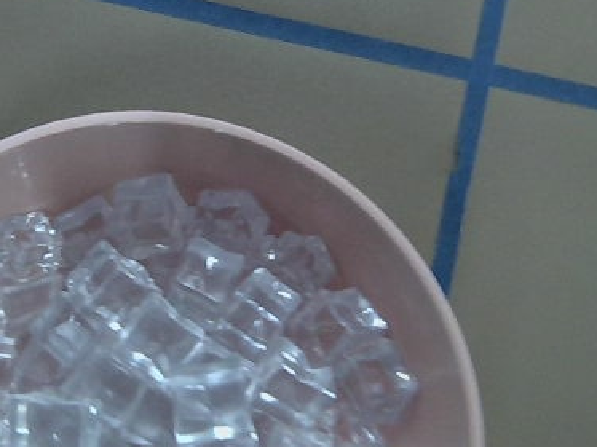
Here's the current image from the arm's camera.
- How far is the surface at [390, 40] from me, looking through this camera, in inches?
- 13.0 inches
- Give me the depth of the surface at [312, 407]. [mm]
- 267 millimeters
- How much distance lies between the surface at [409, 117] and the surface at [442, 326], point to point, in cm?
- 12.6 centimeters
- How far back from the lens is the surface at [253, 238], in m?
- 0.272 meters
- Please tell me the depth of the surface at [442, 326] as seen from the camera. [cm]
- 23.1 centimeters
